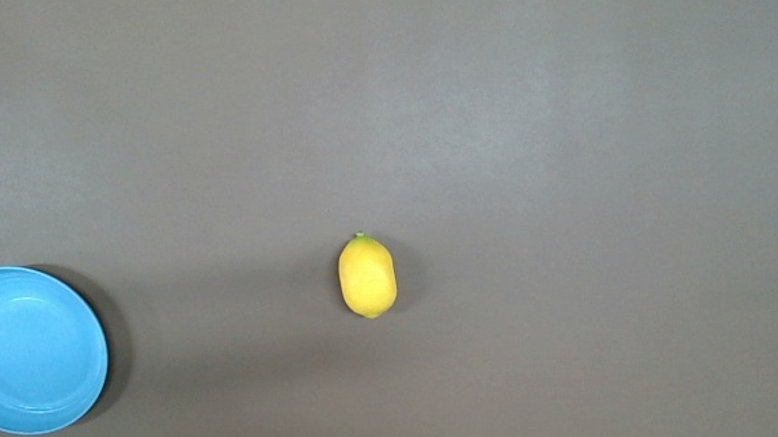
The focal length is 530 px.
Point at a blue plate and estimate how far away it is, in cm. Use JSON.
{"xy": [29, 341], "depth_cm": 60.4}
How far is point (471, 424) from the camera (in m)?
0.632
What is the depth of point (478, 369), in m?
0.620
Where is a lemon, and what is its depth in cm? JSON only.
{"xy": [367, 277], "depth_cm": 54.0}
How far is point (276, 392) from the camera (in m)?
0.625
